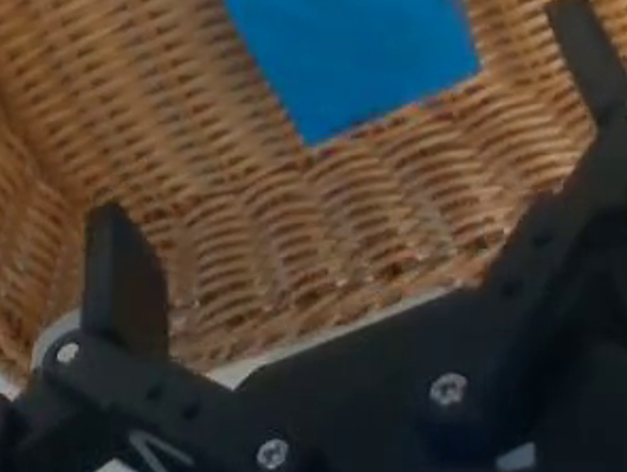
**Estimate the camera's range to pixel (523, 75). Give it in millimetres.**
402 millimetres

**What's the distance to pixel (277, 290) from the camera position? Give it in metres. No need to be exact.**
0.39 metres

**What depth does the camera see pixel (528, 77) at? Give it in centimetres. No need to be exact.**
40 centimetres

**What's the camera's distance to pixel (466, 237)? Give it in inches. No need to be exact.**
15 inches

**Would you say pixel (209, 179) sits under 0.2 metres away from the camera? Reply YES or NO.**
NO

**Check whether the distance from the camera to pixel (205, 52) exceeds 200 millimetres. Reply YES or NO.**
YES

